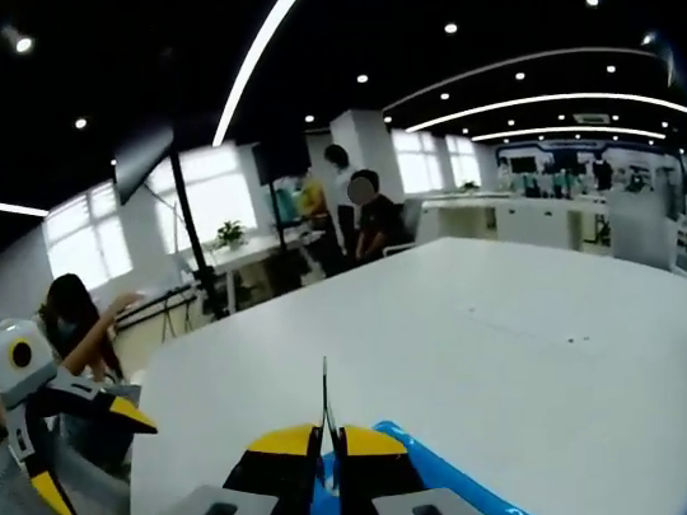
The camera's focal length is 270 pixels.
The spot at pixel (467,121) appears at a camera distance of 497.9 centimeters.
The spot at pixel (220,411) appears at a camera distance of 29.8 centimeters.
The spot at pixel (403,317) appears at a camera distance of 48.7 centimeters.
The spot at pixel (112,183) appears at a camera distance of 300.6 centimeters.
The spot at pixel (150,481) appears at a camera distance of 16.3 centimeters.
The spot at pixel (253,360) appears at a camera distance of 42.5 centimeters.
